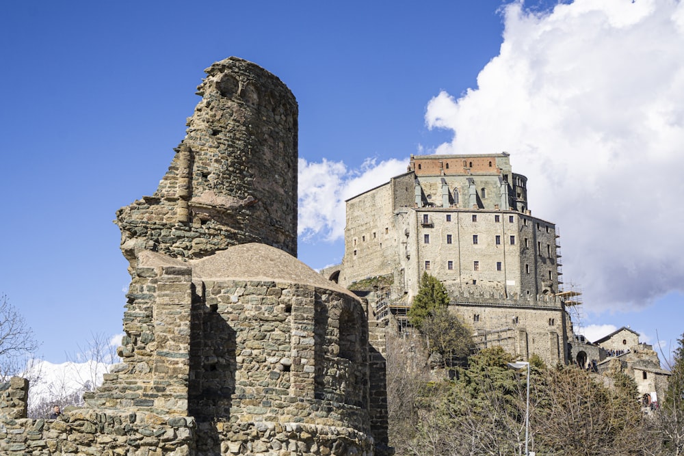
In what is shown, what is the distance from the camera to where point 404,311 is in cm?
7525

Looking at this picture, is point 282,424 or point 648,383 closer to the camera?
point 282,424

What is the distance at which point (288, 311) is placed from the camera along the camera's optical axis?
1493 centimetres

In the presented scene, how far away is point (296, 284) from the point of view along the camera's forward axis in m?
15.1

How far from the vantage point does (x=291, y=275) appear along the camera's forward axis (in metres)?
15.6

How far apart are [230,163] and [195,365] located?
180 inches

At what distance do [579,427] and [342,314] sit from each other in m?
13.5

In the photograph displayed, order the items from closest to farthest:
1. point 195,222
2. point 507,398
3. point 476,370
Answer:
point 195,222
point 507,398
point 476,370

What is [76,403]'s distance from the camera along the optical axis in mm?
39156

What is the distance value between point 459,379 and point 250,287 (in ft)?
113

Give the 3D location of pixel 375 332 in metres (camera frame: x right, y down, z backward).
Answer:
(0.74, 2.34, -18.70)

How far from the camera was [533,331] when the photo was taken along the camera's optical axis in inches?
3046

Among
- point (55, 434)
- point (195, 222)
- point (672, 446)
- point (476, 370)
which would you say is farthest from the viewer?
point (476, 370)

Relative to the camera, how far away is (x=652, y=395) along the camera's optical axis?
66562mm

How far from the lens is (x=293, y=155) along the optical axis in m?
19.4

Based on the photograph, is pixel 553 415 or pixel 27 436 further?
pixel 553 415

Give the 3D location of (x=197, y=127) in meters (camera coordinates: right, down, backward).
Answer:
(-2.94, -2.04, -17.00)

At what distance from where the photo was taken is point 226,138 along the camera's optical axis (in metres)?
17.1

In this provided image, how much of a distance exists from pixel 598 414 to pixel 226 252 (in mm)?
17840

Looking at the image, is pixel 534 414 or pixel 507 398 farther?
pixel 507 398

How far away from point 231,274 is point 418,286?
65.4 m

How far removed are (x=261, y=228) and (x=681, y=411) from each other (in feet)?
65.7

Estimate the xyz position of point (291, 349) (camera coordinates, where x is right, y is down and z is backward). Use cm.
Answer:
(-88, 213, -1466)
